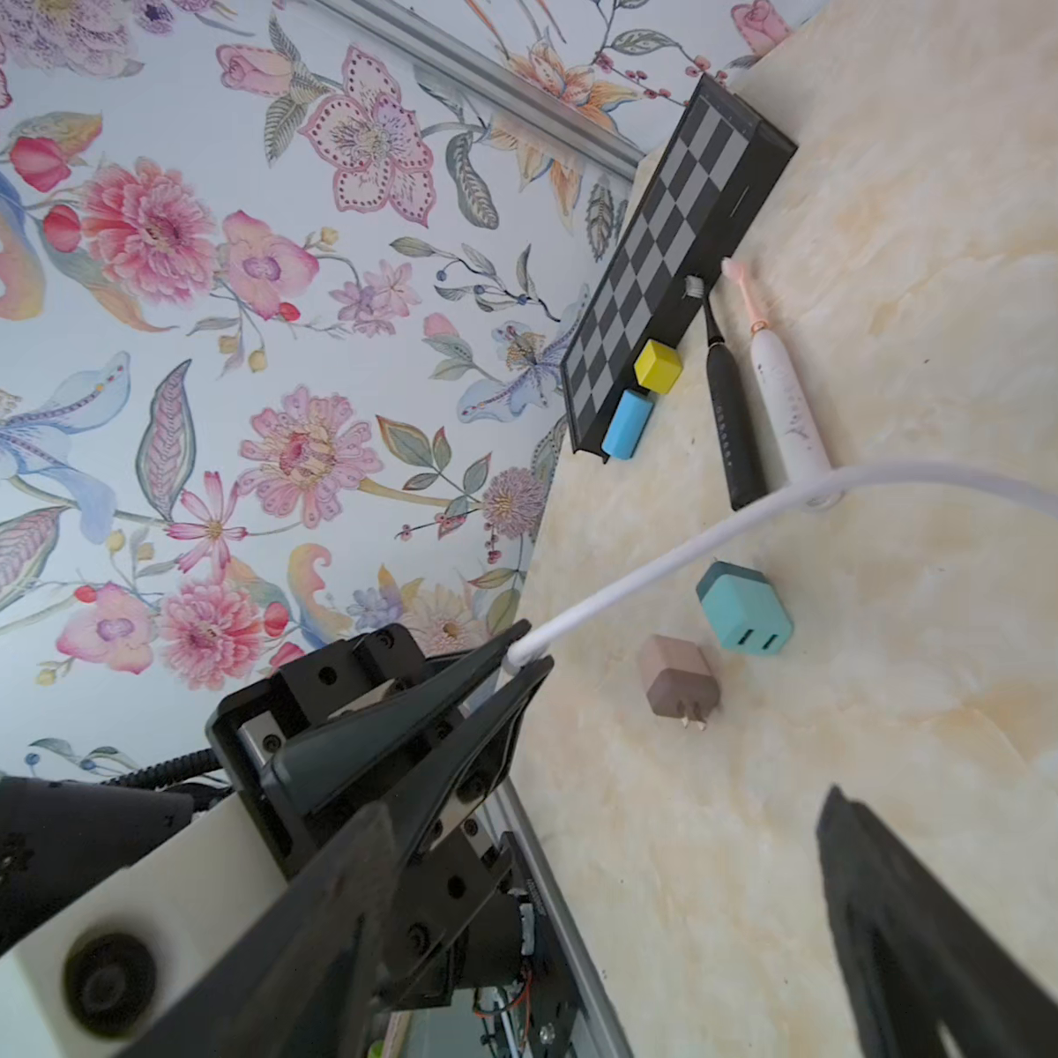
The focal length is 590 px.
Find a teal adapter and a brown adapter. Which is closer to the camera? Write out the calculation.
Teal adapter: at (743, 608), depth ≈ 32.5 cm
Brown adapter: at (679, 687), depth ≈ 36.6 cm
Compare the depths: 32.5 < 36.6
Closer: teal adapter
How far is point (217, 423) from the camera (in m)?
0.66
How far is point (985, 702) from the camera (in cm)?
23.7
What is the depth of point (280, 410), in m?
0.69
